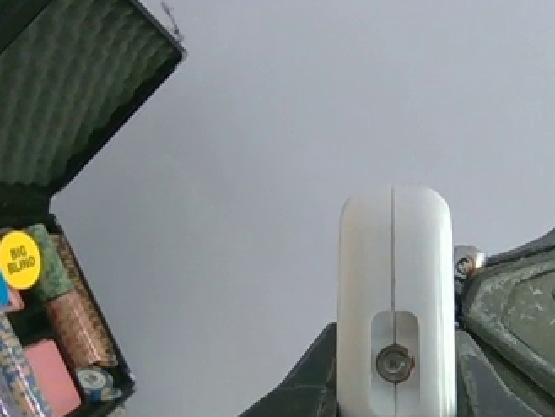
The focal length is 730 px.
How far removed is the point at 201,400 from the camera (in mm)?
821

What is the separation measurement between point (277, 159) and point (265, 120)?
43 mm

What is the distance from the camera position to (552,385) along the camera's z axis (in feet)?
0.667

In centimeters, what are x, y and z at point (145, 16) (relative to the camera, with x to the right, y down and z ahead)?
(-10.3, -15.5, 62.6)

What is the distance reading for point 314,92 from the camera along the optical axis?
0.803 meters

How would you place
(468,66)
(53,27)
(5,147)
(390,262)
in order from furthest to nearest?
(468,66) → (5,147) → (53,27) → (390,262)

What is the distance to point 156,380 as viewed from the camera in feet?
2.703

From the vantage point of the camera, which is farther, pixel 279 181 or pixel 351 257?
pixel 279 181

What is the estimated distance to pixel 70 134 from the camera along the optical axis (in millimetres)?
717

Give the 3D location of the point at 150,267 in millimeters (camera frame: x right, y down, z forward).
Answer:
(-133, 65, 820)

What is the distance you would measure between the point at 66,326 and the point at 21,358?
13.2 centimetres

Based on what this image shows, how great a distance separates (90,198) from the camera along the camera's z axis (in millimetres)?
822

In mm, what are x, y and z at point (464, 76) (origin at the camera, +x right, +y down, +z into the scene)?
(207, -145, 792)

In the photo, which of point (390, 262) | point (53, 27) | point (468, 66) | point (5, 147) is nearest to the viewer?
point (390, 262)

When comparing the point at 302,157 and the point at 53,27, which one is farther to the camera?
the point at 302,157

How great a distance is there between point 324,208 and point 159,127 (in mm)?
196

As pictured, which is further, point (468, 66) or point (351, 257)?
point (468, 66)

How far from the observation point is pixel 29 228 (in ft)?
2.311

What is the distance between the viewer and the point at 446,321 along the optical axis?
0.102 m

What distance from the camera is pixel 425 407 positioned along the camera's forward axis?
9.8 centimetres

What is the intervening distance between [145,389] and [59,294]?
0.576 feet

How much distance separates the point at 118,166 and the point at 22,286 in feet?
0.640
